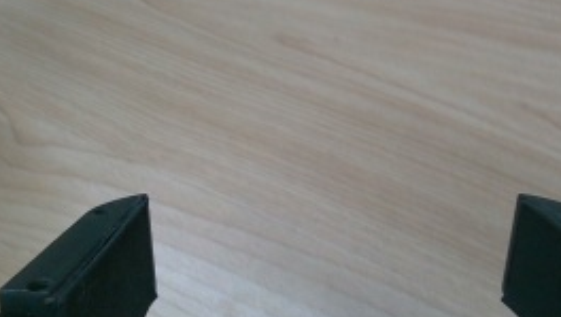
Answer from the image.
In the depth comparison of pixel (x=470, y=20) and pixel (x=62, y=188), the closer one is pixel (x=62, y=188).
distance from pixel (x=521, y=54) to pixel (x=20, y=260) is roughly 0.224 metres
From pixel (x=62, y=188) to pixel (x=481, y=69) it is 0.184 metres.
The Euclidean distance from pixel (x=470, y=20) to pixel (x=553, y=294) measures 0.173 metres.
From the viewpoint, pixel (x=481, y=69) is farther than pixel (x=20, y=260) by approximately 0.034 metres.
